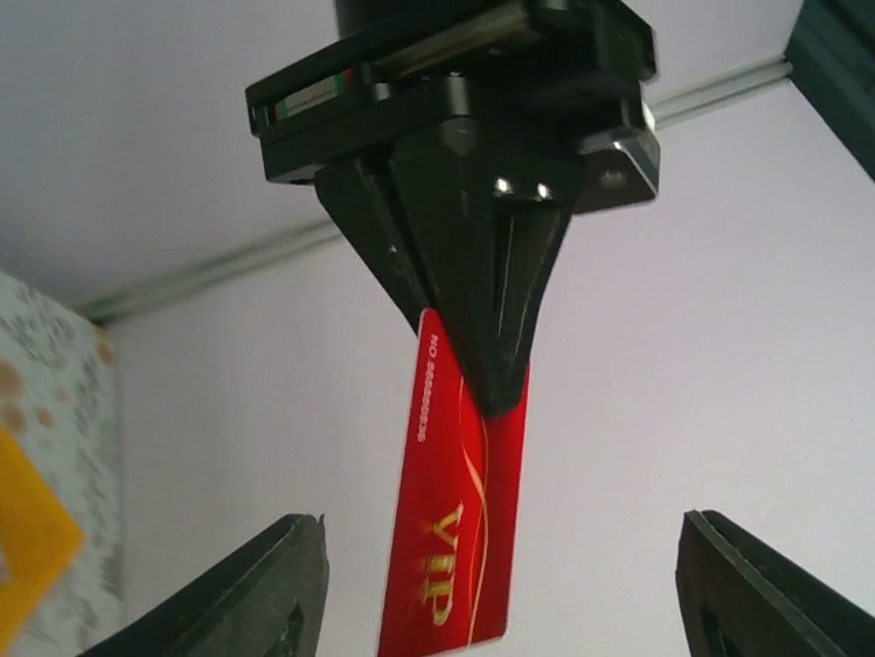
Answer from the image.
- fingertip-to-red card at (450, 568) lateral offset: Left: 1.3 centimetres
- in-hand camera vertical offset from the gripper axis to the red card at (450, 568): Down: 3.8 centimetres
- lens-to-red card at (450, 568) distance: 13.9 centimetres
